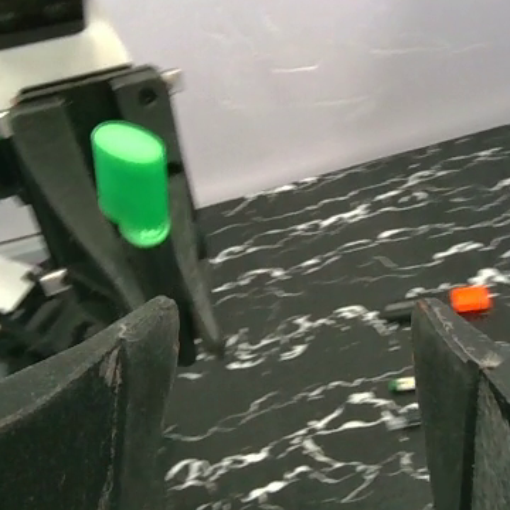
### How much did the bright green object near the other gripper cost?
Can't tell from the photo.

### Give the depth of the thing at x=131, y=182 relative to the camera. [millimetres]
about 197 mm

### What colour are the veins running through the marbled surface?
The veins are white.

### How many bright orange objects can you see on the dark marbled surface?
There is one bright orange object on the surface.

